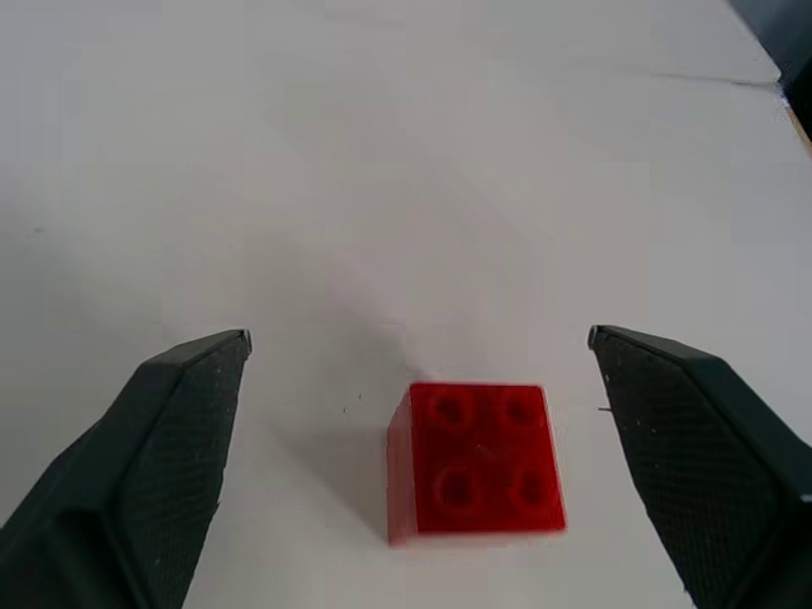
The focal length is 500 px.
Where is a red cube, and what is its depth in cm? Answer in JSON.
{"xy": [481, 461], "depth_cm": 10.4}
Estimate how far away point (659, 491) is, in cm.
7.9
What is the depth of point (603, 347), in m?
0.100
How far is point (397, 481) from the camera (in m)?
0.116
